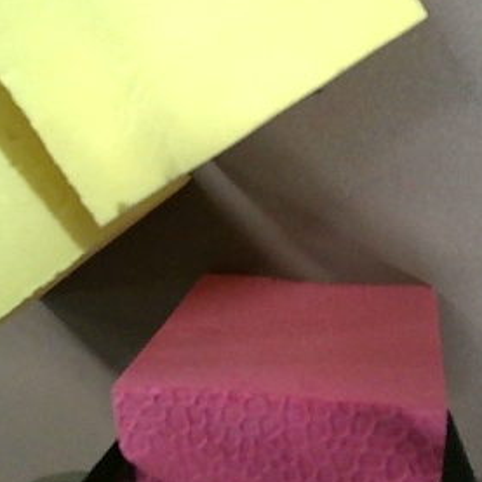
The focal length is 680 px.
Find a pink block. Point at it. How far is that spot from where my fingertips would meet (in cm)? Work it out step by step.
Where the fingertips would meet: pixel (295, 460), depth ≈ 16.4 cm
Pink block: pixel (281, 411), depth ≈ 11.7 cm
Forward = object depth - fingertip depth = 11.7 - 16.4 = -4.7 cm
Right of the fingertips ≈ 0.0 cm
Down from the fingertips ≈ -2.7 cm
Total distance = √(forward² + right² + down²) = √((-4.7)² + 0.0² + (-2.7)²) = 5.4 cm
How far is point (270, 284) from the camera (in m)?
0.172
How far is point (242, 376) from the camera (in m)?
0.123
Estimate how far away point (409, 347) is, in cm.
13.8
